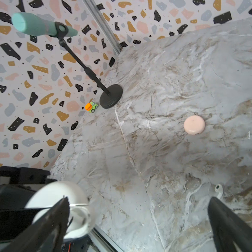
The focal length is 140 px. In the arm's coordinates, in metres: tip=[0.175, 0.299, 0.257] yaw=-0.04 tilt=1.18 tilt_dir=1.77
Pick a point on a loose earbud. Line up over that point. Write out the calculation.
Loose earbud: at (219, 189)
Spot straight below the gripper: (202, 224)
Offset right in the picture ≈ 0.046 m
Offset up in the picture ≈ 0.051 m
Picture right, in the arm's axes = (cos(yaw), sin(yaw)) = (cos(-0.04), sin(-0.04)) = (0.999, -0.040)
Picture up, in the arm's axes = (-sin(yaw), cos(yaw)) = (0.040, 0.999)
Move = offset right × picture right + offset up × picture up = 0.046 × (0.999, -0.040) + 0.051 × (0.040, 0.999) = (0.048, 0.049) m
Goal = tip + move = (0.175, 0.299) + (0.048, 0.049) = (0.223, 0.348) m
Distance to move = √(0.048² + 0.049²) = 0.069 m
Lined up before the move (within 0.02 m)? 0.069 ≥ 0.02, so no
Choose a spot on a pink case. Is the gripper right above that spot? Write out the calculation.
Pink case: at (193, 124)
Spot straight below the gripper: (202, 224)
Offset right in the picture ≈ 0.035 m (measured in the arm's xy plane; from this camera angle, the point appears left of the landing spot)
Offset up in the picture ≈ 0.192 m
Picture right, in the arm's axes = (cos(yaw), sin(yaw)) = (cos(-0.04), sin(-0.04)) = (0.999, -0.040)
Picture up, in the arm's axes = (-sin(yaw), cos(yaw)) = (0.040, 0.999)
Move = offset right × picture right + offset up × picture up = 0.035 × (0.999, -0.040) + 0.192 × (0.040, 0.999) = (0.043, 0.190) m
Goal = tip + move = (0.175, 0.299) + (0.043, 0.190) = (0.218, 0.489) m
Distance to move = √(0.043² + 0.190²) = 0.195 m
Lined up (within 0.02 m)? 0.195 ≥ 0.02, so no
